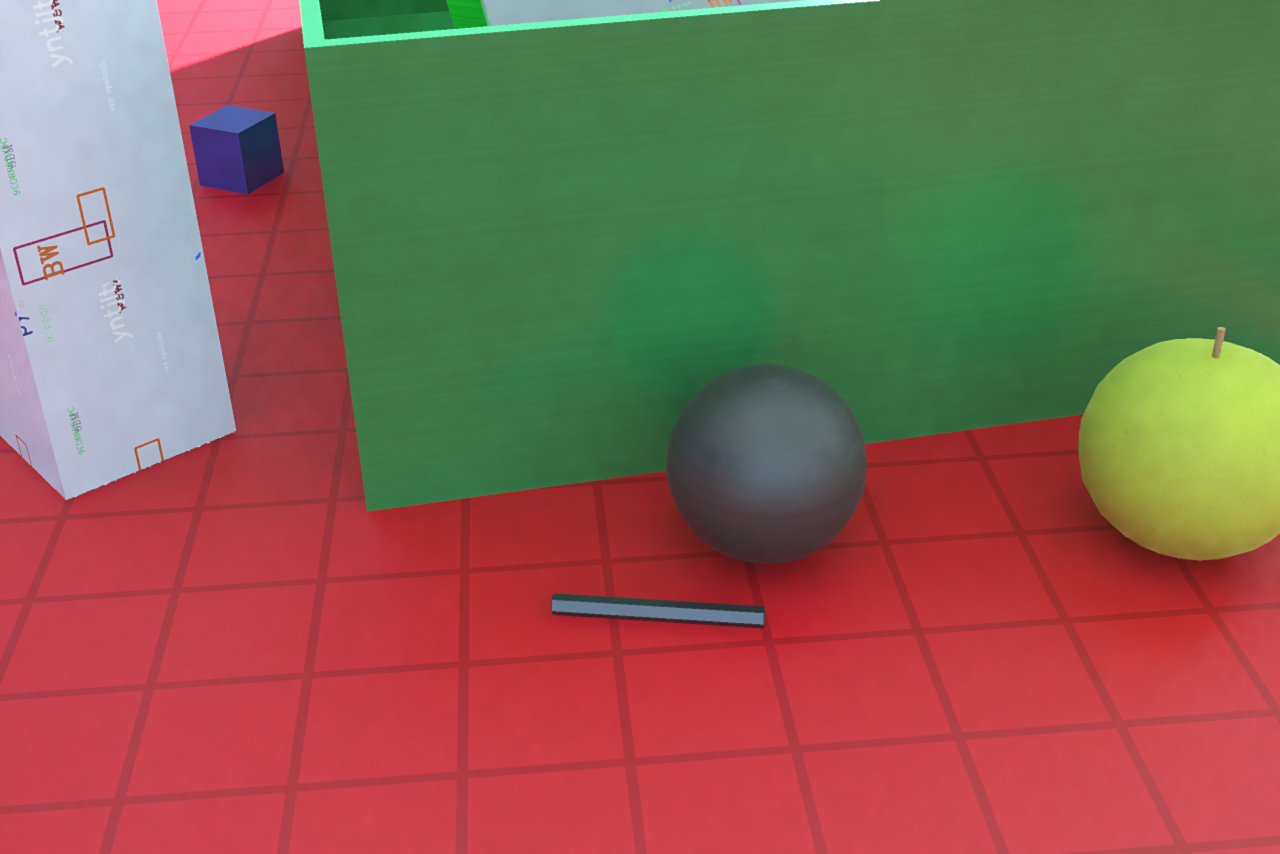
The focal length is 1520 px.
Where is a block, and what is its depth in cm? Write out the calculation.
Pixel: (237, 149)
Opposite edges: (230, 106), (243, 193)
Apparent span = sqrt((243 - 230)**2 + (193 - 106)**2) = 88 px
Real span ~ 4.9 cm
Depth = focal length * real span / apparent span = 1520 * 4.9 / 88 = 84.6 cm
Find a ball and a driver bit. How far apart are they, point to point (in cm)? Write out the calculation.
Ball: at (766, 463), depth ~ 47.5 cm
Driver bit: at (658, 610), depth ~ 48.8 cm
Difference across the image ~ 5.8 cm
Depth difference = 48.8 - 47.5 = 1.3 cm
Straight-line distance = sqrt(difference across the image**2 + depth difference**2) = sqrt(5.8**2 + 1.3**2) = 5.9 cm
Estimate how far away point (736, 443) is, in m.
0.478
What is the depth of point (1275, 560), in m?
0.514
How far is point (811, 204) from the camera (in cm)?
52.2
